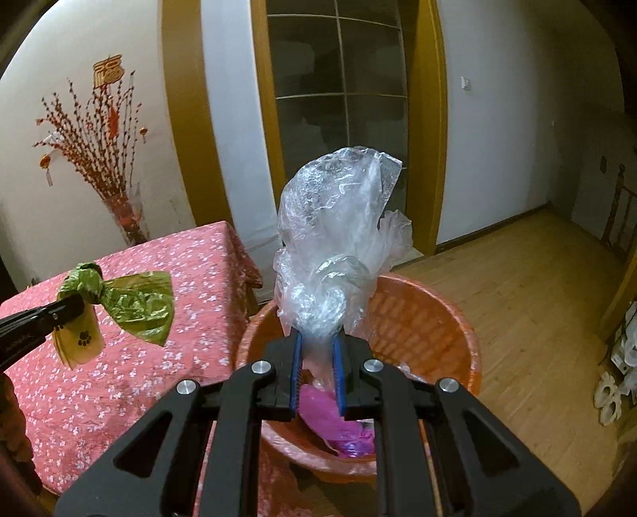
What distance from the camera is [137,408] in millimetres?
174

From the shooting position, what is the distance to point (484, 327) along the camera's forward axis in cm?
105.5

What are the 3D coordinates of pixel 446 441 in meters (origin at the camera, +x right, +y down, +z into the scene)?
(0.036, 0.050, 0.047)

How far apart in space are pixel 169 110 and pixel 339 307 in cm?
98.2

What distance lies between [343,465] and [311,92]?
1401 millimetres

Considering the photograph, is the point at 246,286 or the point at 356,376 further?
the point at 246,286

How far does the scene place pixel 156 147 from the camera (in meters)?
0.725

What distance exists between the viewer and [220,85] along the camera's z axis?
2.311 feet

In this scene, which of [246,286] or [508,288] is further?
[508,288]

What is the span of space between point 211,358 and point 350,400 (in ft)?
0.748

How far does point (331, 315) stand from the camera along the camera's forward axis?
0.349 feet

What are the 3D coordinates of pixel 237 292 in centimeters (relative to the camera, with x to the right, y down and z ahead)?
(-13.7, 5.6, 40.0)

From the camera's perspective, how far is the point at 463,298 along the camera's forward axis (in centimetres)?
125.2

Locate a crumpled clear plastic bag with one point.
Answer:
(334, 238)

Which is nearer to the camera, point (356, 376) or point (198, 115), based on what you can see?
point (356, 376)

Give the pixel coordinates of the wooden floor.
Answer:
(537, 298)

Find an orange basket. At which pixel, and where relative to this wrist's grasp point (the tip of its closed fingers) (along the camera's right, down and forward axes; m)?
[445, 318], offset (0.166, 0.040, 0.155)

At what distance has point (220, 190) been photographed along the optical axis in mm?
910

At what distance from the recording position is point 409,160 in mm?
1468

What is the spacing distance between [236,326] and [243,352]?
0.060 meters
